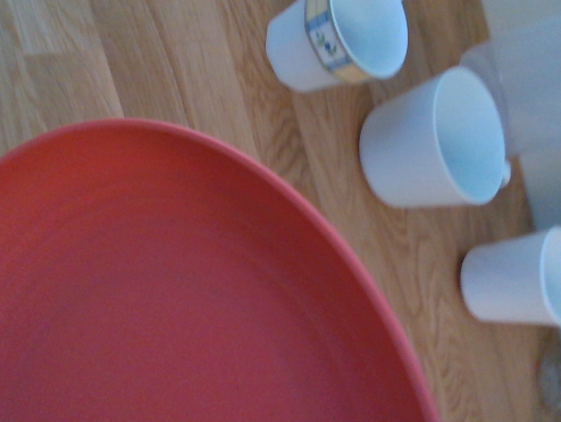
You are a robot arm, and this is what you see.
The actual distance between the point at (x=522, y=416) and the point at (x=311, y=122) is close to 38.1 centimeters.
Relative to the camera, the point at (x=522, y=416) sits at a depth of 69.8 centimeters.
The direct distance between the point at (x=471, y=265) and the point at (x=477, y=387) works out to 11.2 centimeters.
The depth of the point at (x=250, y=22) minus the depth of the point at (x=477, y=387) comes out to -14.5 centimeters.
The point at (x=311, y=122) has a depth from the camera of 53.9 centimeters.
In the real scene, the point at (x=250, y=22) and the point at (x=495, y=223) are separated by 35.7 centimeters, point to point.
